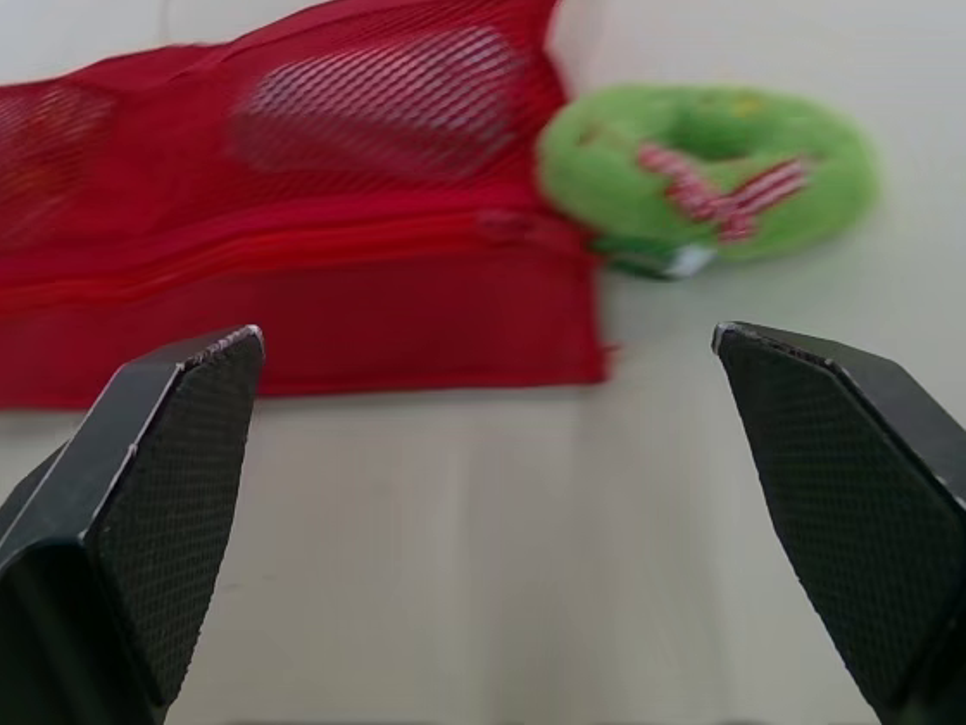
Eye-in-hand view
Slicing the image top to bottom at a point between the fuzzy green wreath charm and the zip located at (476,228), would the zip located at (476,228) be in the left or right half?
left
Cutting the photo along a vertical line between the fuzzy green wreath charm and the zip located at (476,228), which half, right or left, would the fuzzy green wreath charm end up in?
right
